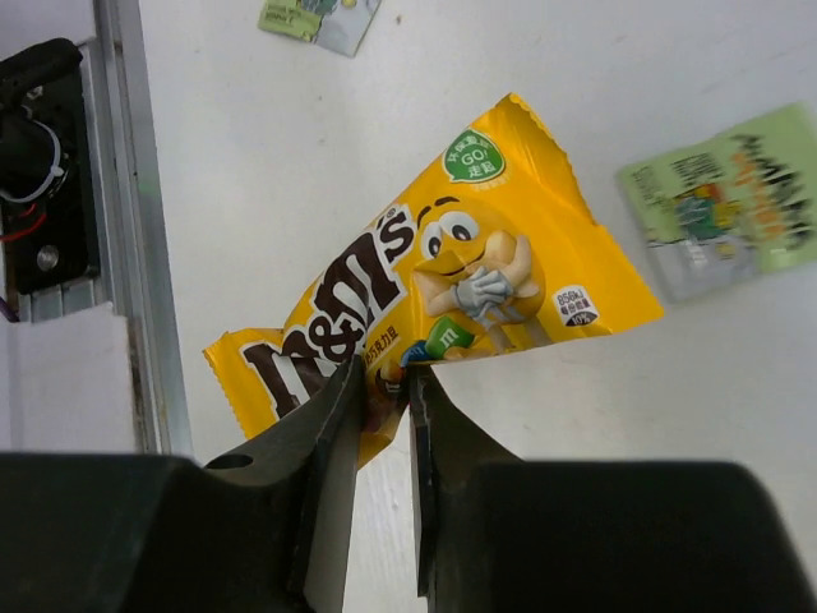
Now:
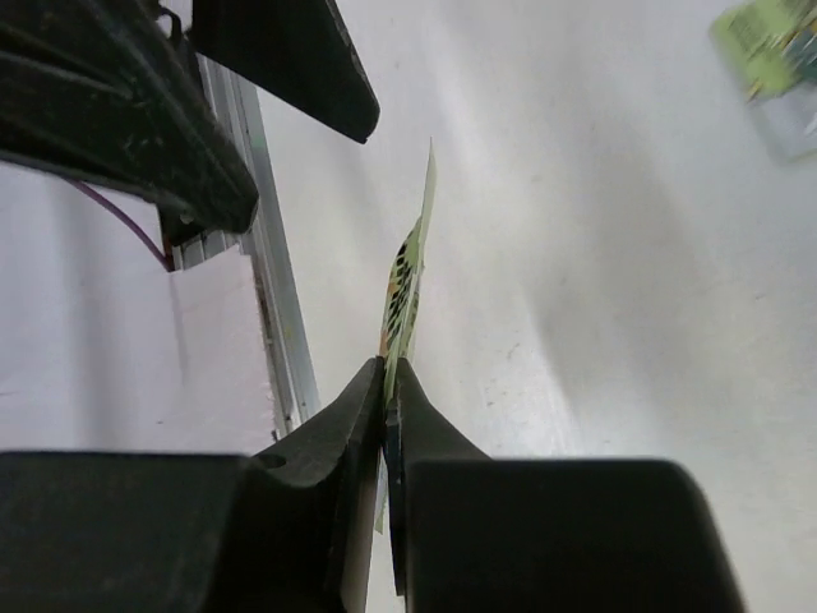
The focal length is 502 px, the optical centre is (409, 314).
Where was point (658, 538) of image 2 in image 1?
on the gripper
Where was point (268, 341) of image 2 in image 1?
[137, 418]
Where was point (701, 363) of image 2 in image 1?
hidden
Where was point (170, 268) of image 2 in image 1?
[12, 318]
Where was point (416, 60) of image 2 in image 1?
[341, 140]
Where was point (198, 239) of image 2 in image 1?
[57, 289]
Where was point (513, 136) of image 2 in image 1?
hidden
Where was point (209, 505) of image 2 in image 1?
on the gripper
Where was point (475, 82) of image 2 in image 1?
[401, 174]
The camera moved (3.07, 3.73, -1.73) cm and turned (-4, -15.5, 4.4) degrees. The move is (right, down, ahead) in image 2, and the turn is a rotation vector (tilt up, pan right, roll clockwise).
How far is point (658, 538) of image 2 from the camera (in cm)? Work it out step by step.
Match in image 1: it moves with the camera, so can't triangulate
Depth by eye ≈ 3.1 cm
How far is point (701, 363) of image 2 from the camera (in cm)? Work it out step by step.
Match in image 1: hidden, so can't triangulate
Depth by eye ≈ 26.6 cm
